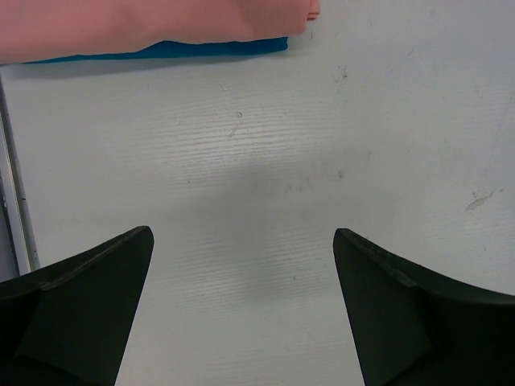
Tell me which way, left or right, the TCP should go for the metal strip at pixel column 14, row 203.

left

How much do the fingers need to go left or right to get in line with the cloth at pixel column 40, row 30? I need it in inches. Roughly is fine. Just the number. Count right as positive.

-5

gripper pushed 4.1 inches where it points... still short of the cloth at pixel column 40, row 30? (Y/N)

Y.

Depth of the metal strip at pixel column 14, row 203 from the viewer? I need it in inches. Roughly is fine. Just the number.

11

